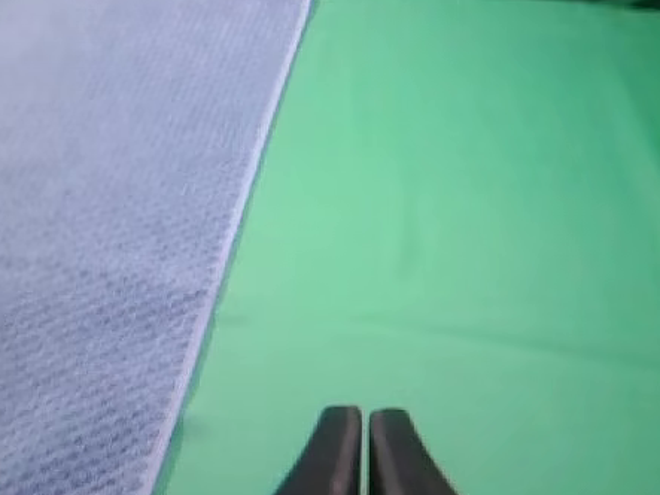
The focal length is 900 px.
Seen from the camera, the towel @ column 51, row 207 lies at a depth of 51.7 cm.
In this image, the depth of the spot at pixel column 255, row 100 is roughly 58.5 cm.
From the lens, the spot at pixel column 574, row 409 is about 46.7 cm away.
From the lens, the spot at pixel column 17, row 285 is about 47.9 cm away.
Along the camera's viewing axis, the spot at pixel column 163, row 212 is 52.5 cm out.
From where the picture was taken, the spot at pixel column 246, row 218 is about 53.2 cm away.
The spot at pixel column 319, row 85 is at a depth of 60.1 cm.
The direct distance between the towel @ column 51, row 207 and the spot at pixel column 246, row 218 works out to 10.9 cm.
